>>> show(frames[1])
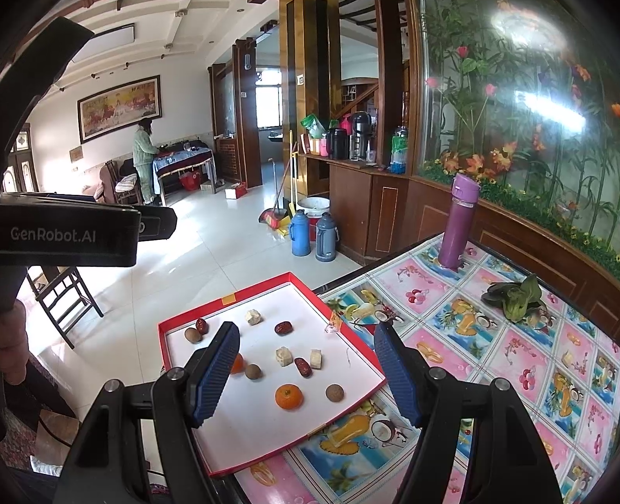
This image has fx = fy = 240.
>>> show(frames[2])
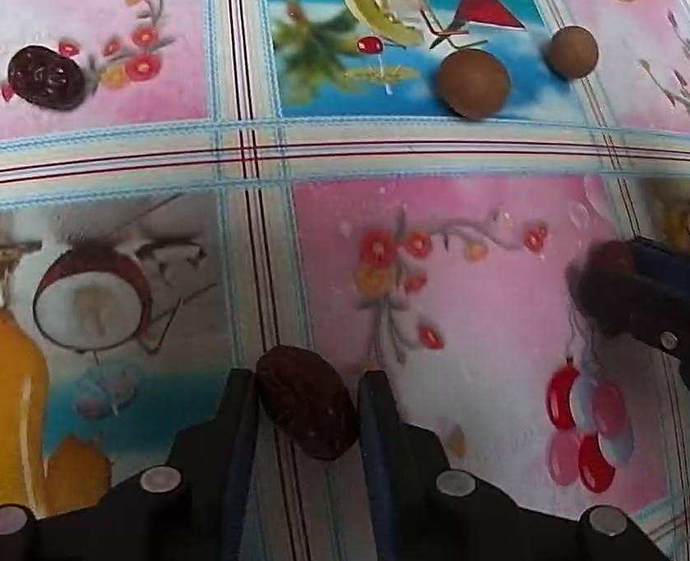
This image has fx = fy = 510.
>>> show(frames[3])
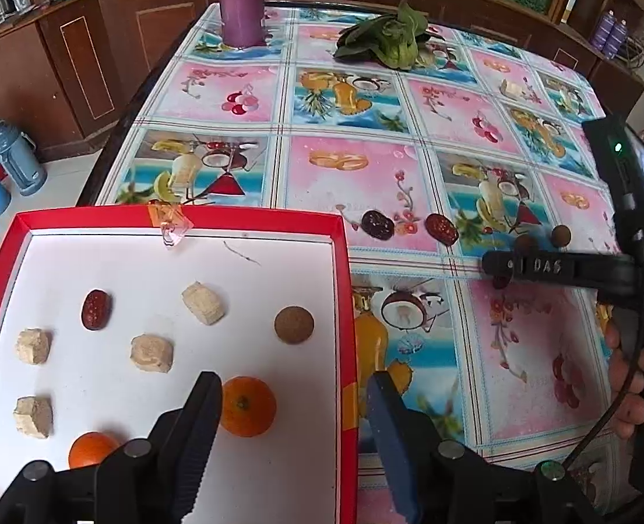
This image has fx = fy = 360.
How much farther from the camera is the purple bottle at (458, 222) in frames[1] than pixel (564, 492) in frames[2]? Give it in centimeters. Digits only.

32.3

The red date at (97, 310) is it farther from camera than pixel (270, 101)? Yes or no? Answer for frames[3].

No

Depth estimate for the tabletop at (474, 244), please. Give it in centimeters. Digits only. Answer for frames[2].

15.5

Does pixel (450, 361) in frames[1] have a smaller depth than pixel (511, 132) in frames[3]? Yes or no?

Yes

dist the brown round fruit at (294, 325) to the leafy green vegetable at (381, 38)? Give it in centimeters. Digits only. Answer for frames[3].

39.2

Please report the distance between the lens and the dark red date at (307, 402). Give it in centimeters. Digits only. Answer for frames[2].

11.4

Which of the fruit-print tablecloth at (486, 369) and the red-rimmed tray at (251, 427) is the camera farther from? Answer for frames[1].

fruit-print tablecloth

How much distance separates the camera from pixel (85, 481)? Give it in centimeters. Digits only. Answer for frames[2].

11.1

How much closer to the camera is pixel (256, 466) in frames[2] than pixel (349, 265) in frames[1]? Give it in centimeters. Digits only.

169.6

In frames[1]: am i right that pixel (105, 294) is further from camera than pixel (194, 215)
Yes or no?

No

